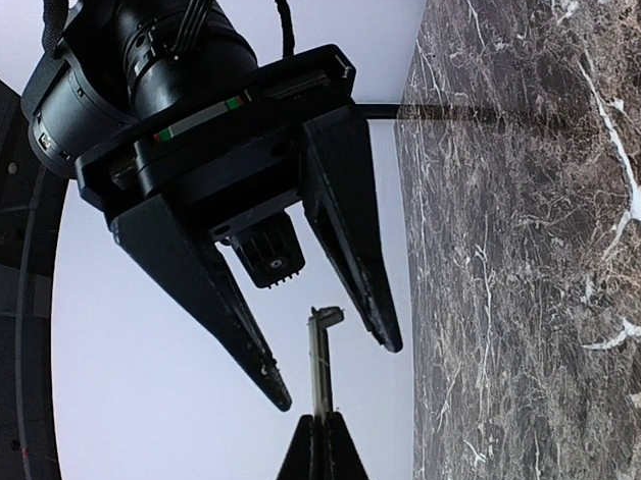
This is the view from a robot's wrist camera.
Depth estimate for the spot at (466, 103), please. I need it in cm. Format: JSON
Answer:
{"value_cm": 36.1}
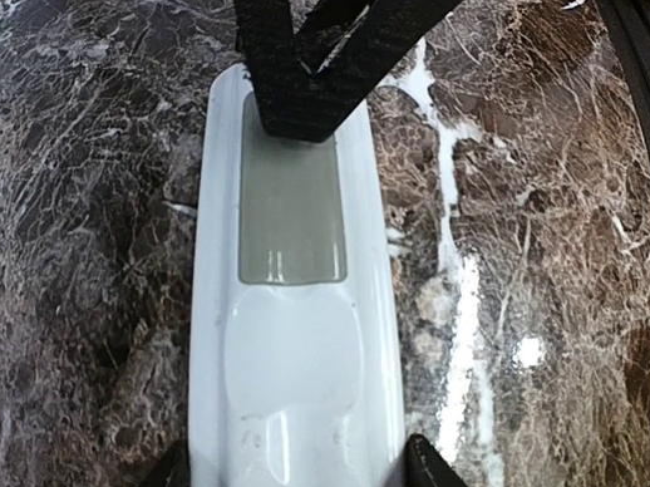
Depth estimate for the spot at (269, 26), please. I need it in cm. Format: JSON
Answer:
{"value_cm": 7.2}
